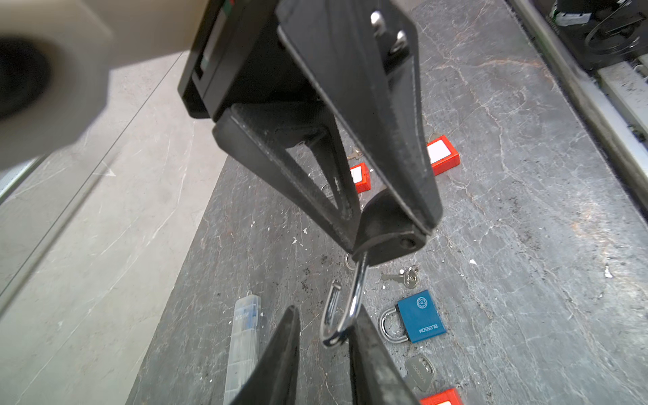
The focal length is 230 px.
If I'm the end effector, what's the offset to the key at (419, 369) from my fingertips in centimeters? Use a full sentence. Getting the fingertips onto the key at (419, 369) requires moving 9.2 centimeters to the right, 14.9 centimeters down and 5.9 centimeters forward.
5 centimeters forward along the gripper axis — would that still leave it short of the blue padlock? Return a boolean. true
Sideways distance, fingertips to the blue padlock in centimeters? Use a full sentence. To be in line with the blue padlock, the fingertips should slide 9.6 centimeters to the right.
